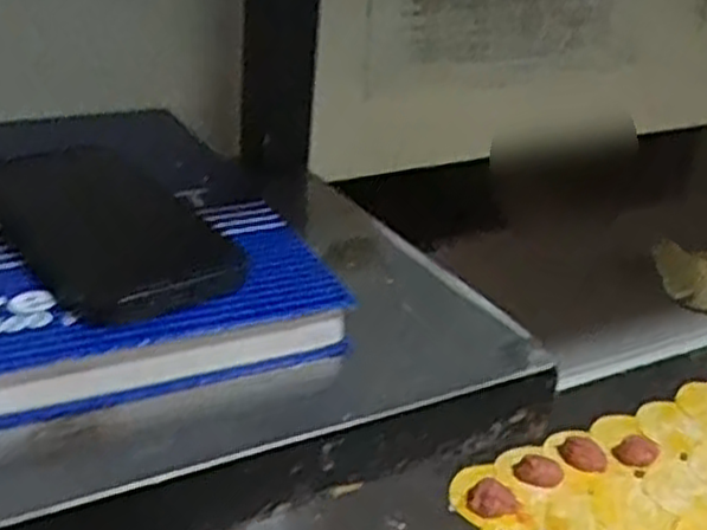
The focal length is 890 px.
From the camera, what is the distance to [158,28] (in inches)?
23.92

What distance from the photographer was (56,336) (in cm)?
35.7

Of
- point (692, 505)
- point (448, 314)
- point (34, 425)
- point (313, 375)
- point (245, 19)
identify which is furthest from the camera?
point (692, 505)

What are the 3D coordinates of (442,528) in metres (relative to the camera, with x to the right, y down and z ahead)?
(0.073, 0.216, 0.728)

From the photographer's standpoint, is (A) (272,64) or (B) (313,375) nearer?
(B) (313,375)

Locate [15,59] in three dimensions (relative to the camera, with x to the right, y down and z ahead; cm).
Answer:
(-23.9, -14.6, 62.3)

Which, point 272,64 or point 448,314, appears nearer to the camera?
point 448,314

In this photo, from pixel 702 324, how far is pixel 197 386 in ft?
2.907

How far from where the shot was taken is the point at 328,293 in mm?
409

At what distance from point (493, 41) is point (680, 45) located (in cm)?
38.0

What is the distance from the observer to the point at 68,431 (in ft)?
1.154

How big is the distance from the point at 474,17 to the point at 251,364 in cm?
43.6

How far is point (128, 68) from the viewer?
2.038ft

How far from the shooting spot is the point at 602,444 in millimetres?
831

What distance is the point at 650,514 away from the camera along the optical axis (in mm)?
762

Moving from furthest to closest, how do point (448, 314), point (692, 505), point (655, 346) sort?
point (655, 346), point (692, 505), point (448, 314)

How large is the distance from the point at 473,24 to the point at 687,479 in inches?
17.56

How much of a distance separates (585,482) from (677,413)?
14.7 centimetres

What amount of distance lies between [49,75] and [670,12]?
666 mm

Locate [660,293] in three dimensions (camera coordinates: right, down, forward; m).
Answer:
(0.381, 0.036, 1.111)

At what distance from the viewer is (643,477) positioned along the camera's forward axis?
80.7cm

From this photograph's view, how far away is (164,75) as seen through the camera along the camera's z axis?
2.029 ft

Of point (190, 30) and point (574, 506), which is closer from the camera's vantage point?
point (190, 30)
